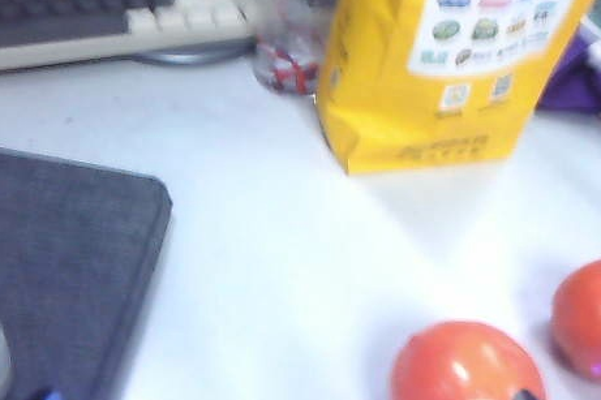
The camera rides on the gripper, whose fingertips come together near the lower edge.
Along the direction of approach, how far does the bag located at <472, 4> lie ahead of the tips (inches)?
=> around 11.2 inches
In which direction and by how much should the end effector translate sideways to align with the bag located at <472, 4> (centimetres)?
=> right: 8.4 centimetres
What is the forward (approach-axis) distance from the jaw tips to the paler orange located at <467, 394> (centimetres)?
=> around 12.0 centimetres
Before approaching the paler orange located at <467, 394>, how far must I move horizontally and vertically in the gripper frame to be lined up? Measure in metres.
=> right: 0.065 metres; down: 0.144 metres
